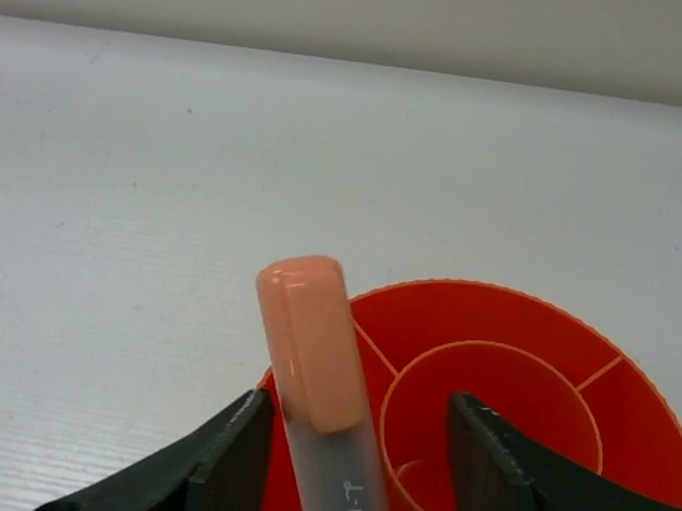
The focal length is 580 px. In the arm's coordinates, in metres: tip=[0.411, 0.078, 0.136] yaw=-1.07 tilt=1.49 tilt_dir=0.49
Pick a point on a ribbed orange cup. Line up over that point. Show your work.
Ribbed orange cup: at (545, 398)
Going straight down, the gripper lands at: (355, 404)
Error right in the picture ≈ 0.061 m
Error up in the picture ≈ 0.018 m
Picture right, in the arm's axes = (cos(yaw), sin(yaw)) = (cos(-1.07), sin(-1.07)) = (0.480, -0.877)
Picture up, in the arm's axes = (-sin(yaw), cos(yaw)) = (0.877, 0.480)
Move = error right × picture right + error up × picture up = 0.061 × (0.480, -0.877) + 0.018 × (0.877, 0.480) = (0.045, -0.045) m
New position = tip + move = (0.411, 0.078) + (0.045, -0.045) = (0.456, 0.033) m
Length of the move = √(0.045² + (-0.045)²) = 0.064 m
Lined up to begin with (within 0.02 m)? 0.064 ≥ 0.02, so no
